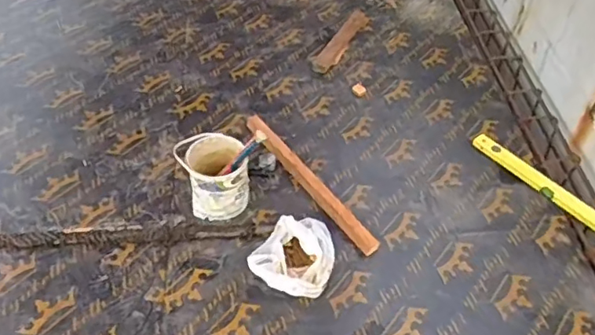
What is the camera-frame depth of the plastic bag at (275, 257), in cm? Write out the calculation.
Edge pixels: (246, 258), (334, 257)
Physical span across the line of sight ≈ 25.0 cm
Apparent span = √((334 − 246)² + (258 − 257)²) = 88 px
Focal length ≈ 550 px
Depth = focal length × physical span ÷ apparent span = 550 × 25.0 ÷ 88 = 156.2 cm
